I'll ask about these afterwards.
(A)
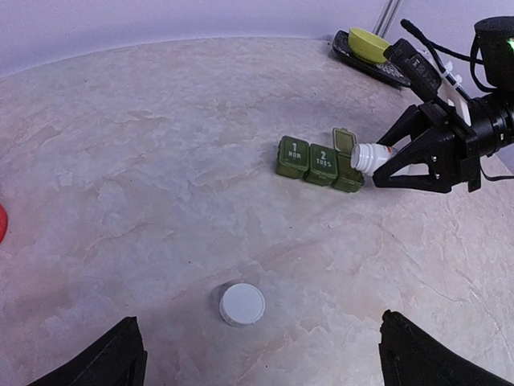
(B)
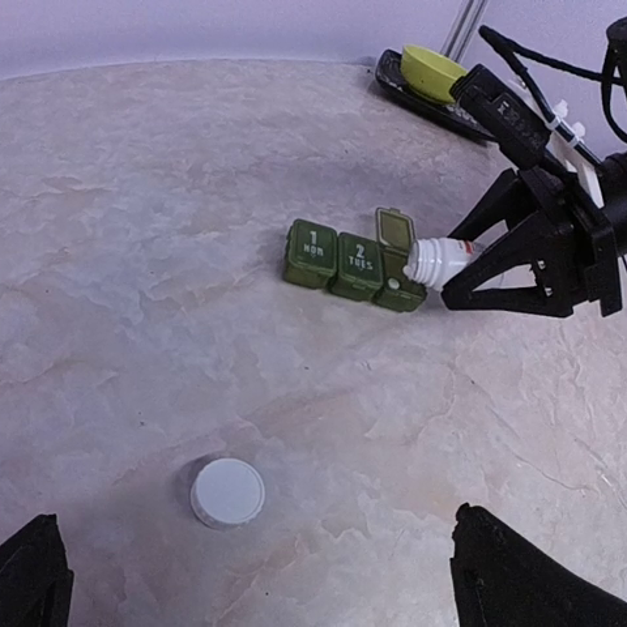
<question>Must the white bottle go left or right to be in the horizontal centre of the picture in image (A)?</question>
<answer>Left</answer>
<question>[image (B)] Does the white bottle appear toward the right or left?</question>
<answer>Right</answer>
